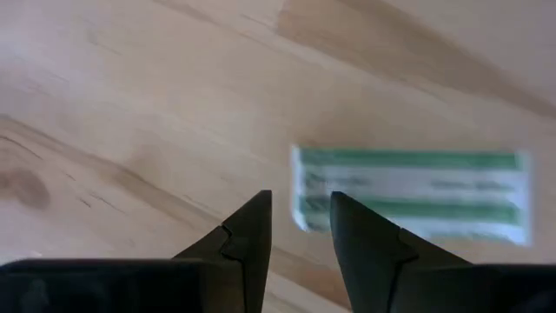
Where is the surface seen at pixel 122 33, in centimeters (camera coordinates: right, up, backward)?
(-7.3, 5.8, -12.9)

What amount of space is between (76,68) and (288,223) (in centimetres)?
12.5

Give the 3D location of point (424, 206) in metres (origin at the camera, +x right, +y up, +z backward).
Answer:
(0.057, -0.019, -0.110)

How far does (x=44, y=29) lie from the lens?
13.6 centimetres

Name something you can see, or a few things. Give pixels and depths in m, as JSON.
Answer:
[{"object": "pale green-and-white strip packet", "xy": [413, 193], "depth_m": 0.111}]

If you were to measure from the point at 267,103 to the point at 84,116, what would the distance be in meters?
0.090

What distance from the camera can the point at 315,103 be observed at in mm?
116

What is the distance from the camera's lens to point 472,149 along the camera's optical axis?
10.7cm

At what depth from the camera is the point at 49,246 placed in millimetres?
140

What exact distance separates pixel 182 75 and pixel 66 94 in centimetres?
6.1

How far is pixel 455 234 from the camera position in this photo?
0.109 m

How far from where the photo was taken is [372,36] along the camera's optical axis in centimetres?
11.2

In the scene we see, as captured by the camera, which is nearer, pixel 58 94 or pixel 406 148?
pixel 406 148

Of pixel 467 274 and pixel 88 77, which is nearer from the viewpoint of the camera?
pixel 467 274

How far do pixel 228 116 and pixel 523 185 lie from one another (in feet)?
0.390

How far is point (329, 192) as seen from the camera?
11.6cm

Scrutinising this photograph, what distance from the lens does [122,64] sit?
13.0cm
